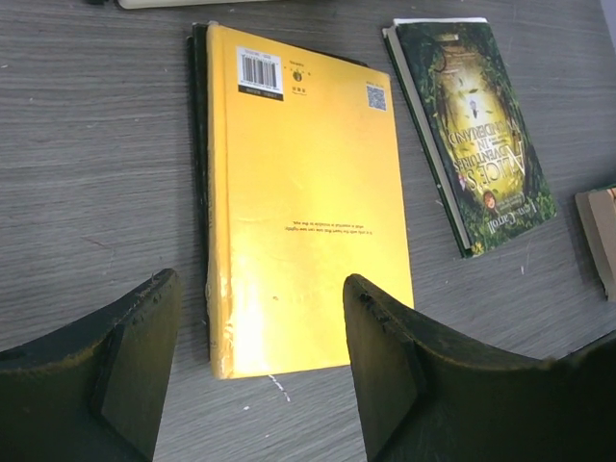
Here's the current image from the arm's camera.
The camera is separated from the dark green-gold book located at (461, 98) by 38.9 cm.
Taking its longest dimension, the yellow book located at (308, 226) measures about 21.2 cm.
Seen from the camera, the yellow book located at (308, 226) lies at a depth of 26.3 cm.
